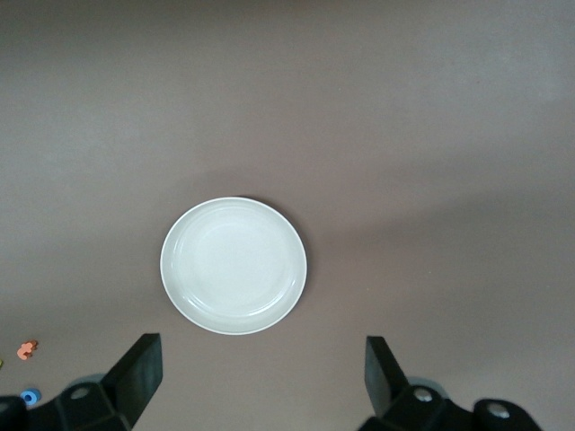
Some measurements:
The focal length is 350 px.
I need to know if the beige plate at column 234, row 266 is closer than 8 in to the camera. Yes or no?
no
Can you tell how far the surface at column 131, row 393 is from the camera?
~4.8 in
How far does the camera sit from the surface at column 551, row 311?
~20.4 in
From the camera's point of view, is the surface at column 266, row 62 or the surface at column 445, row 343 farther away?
the surface at column 445, row 343
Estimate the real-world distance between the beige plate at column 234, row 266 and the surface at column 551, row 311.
~18.8 in
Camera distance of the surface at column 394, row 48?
~17.3 in
